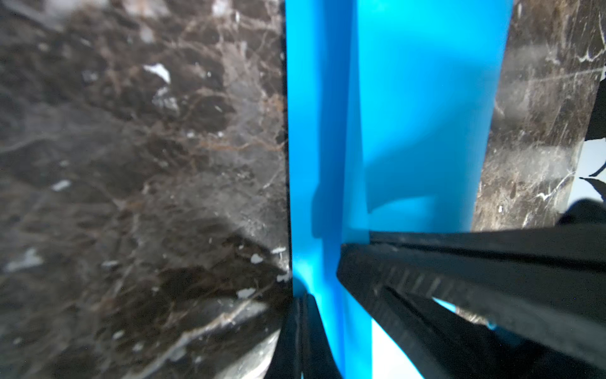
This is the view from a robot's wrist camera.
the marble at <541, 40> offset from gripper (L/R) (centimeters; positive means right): 19.9
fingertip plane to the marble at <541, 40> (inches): 5.5
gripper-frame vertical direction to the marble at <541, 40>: up
